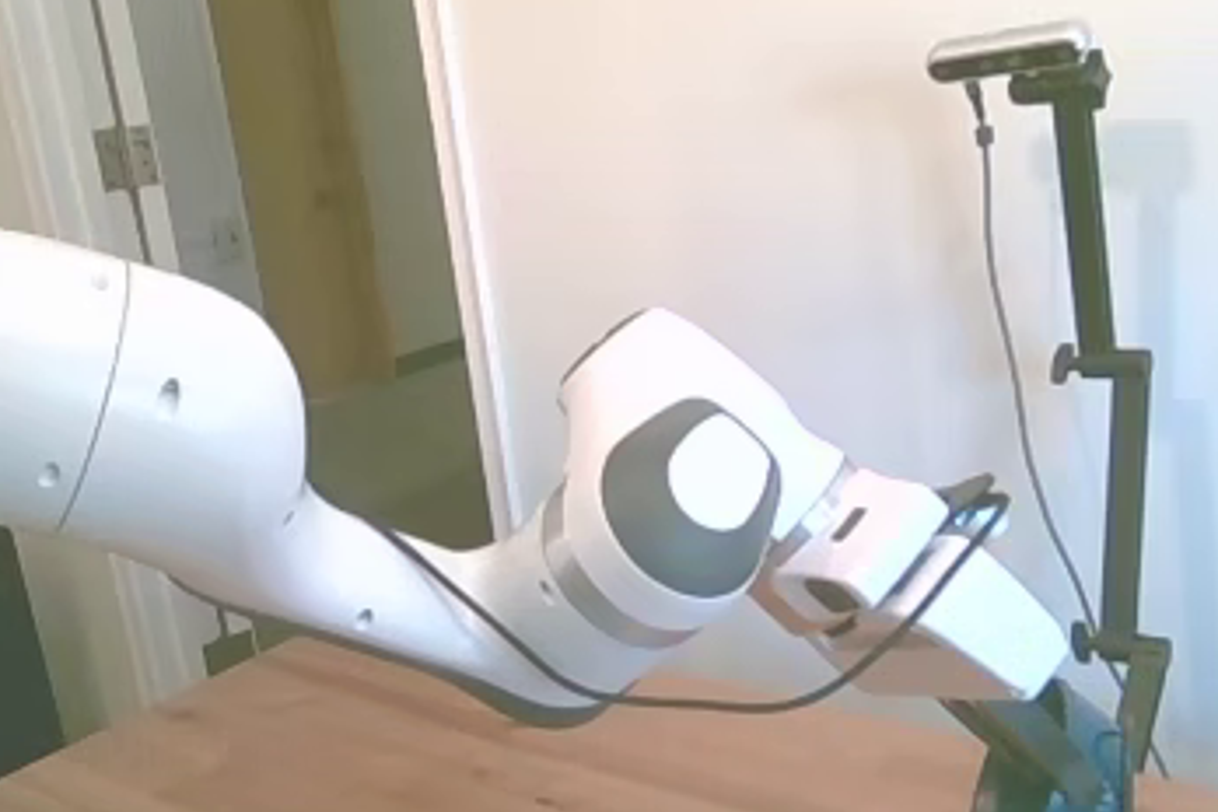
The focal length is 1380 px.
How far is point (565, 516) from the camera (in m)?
0.62
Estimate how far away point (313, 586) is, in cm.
59.9
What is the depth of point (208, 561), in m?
0.54
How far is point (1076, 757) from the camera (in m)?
0.71
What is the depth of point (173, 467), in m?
0.49
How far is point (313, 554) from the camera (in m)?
0.60
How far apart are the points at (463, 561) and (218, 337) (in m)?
0.22
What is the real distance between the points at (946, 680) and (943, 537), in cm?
8.2
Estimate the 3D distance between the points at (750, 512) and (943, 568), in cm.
9.6
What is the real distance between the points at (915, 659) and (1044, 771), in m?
0.10
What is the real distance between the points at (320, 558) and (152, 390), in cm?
14.6
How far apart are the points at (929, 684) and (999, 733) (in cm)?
4.7
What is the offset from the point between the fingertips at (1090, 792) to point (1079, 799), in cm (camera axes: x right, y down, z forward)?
-0.9, 0.1, -1.0
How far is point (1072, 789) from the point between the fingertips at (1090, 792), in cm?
1.8
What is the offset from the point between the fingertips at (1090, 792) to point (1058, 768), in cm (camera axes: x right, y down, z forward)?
-2.1, -1.6, -1.4
